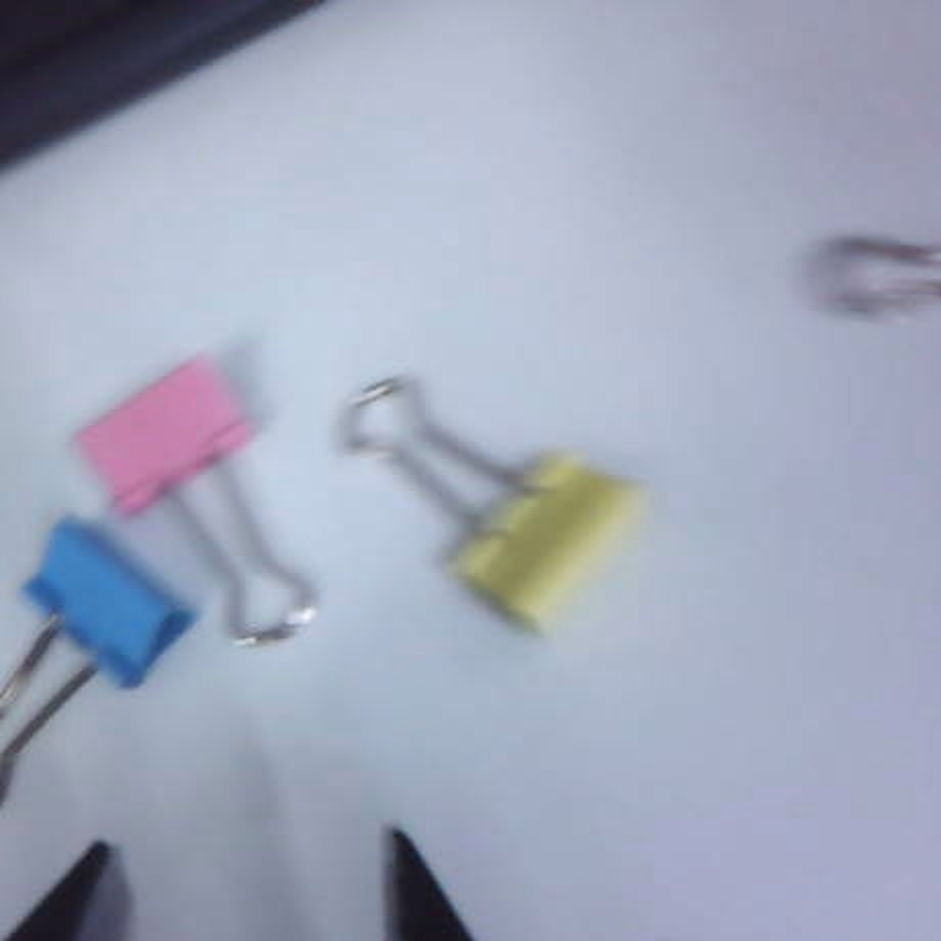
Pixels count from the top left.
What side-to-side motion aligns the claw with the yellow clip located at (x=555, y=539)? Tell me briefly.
Estimate: 41 mm right.
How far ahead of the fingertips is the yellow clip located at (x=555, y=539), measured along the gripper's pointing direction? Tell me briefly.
57 mm from the fingertips.
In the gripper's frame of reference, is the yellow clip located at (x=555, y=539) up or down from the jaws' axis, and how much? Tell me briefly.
Looks like 4 mm up.
